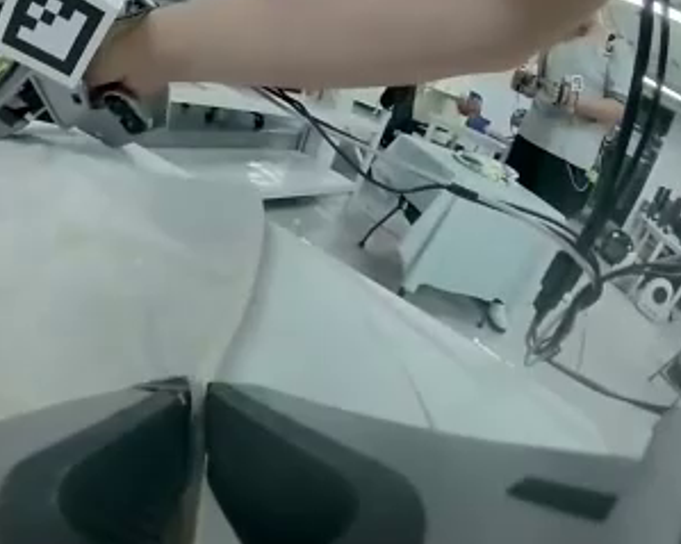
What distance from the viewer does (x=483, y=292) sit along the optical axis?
175.8 cm

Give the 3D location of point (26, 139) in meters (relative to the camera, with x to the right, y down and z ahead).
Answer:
(-0.270, -0.116, 0.202)

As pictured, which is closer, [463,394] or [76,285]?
[76,285]

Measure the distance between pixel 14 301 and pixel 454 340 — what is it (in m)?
0.251

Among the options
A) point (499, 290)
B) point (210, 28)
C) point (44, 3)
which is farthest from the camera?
point (499, 290)

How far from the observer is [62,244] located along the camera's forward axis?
14.1 centimetres

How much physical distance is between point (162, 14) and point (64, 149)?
0.148 meters

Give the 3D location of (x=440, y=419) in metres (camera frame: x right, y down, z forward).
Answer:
(0.052, 0.072, 0.177)

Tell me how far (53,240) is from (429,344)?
227 millimetres

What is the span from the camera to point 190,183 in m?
0.254

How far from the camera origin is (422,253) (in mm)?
1419

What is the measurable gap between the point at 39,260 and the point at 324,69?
21.1cm

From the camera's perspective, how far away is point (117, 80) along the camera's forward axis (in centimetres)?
19.4

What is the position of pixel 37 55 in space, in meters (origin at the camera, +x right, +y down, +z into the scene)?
(-0.169, -0.130, 0.123)

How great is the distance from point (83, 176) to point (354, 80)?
0.672 feet

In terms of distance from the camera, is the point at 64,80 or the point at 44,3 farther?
the point at 64,80

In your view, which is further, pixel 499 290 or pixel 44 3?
pixel 499 290

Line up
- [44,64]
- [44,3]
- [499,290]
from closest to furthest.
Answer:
1. [44,3]
2. [44,64]
3. [499,290]

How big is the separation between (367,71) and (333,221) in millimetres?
1907

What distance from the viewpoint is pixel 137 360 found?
12.9cm

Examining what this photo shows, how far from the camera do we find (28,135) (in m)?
0.209

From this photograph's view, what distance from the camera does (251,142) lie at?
227.7cm

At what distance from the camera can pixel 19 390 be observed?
0.309 ft
